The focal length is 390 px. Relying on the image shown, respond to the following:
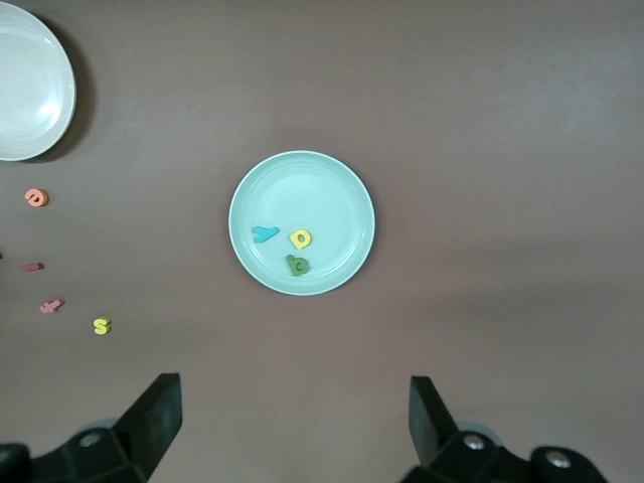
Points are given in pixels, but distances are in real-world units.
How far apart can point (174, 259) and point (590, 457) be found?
70.3 cm

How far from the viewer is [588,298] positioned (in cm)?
55.5

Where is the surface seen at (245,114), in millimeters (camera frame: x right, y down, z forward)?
(-109, -176, 531)

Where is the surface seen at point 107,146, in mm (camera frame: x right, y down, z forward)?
(-308, -137, 547)

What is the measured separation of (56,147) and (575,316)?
0.784 meters

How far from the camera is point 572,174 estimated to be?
20.73 inches

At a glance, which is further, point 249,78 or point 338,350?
point 338,350

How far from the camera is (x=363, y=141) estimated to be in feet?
1.740

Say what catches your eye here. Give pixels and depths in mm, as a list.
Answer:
- cream-white plate [30,101]: 535 mm

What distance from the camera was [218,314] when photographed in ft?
1.917

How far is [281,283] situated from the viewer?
0.553 metres

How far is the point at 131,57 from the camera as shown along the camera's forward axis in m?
0.524

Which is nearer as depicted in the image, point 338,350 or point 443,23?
point 443,23

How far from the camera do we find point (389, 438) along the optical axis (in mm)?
608

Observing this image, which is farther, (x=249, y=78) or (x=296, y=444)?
(x=296, y=444)

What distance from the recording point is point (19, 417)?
63.0 centimetres

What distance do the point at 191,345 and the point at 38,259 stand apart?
26.3 centimetres

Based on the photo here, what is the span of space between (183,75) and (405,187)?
1.109 ft
